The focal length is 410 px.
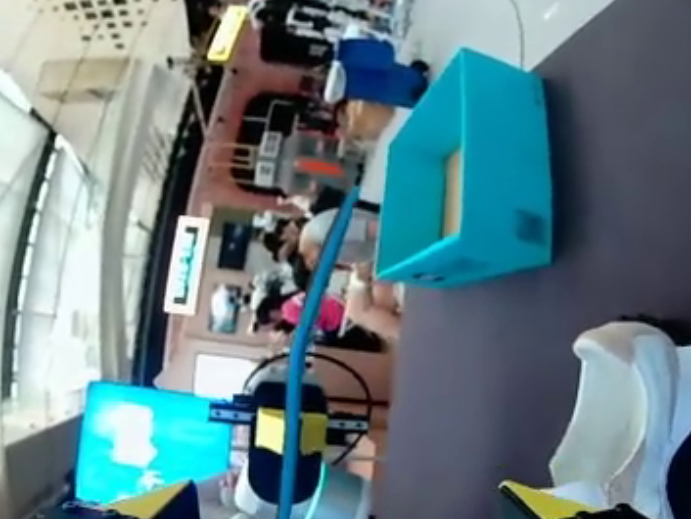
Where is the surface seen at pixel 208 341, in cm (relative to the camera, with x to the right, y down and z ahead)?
(-226.8, 130.0, 645.0)

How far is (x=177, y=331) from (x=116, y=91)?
4210 mm

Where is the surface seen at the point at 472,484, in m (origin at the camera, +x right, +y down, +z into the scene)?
(0.202, 0.344, 0.552)

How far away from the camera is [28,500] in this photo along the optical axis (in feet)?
12.444

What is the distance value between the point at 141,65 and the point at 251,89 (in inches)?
79.29

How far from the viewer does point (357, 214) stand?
2.006 m

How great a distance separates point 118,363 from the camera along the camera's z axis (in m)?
5.935

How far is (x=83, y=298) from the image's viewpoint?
5661 mm

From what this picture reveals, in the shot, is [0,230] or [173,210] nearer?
[0,230]

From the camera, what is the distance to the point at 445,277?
2.246 ft

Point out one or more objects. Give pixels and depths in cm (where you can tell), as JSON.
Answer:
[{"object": "shoe", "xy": [633, 416], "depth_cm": 23.8}, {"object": "insole", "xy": [296, 375]}]

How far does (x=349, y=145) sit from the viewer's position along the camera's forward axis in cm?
515.5

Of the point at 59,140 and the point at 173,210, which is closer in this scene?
the point at 59,140

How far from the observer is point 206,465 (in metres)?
1.394

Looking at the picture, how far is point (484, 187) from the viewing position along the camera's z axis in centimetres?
47.8

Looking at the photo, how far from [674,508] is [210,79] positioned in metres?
8.037

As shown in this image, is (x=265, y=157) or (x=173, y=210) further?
(x=173, y=210)

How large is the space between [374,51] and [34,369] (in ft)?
19.787
